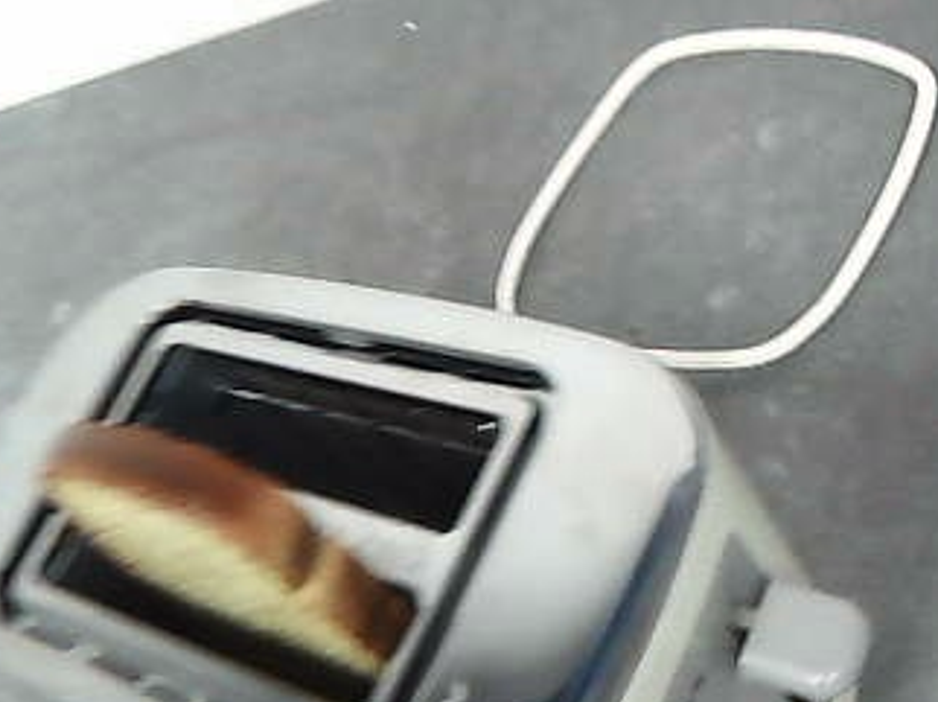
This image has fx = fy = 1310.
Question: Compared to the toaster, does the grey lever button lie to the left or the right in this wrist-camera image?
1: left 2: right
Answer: 2

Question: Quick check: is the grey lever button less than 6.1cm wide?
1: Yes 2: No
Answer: 1

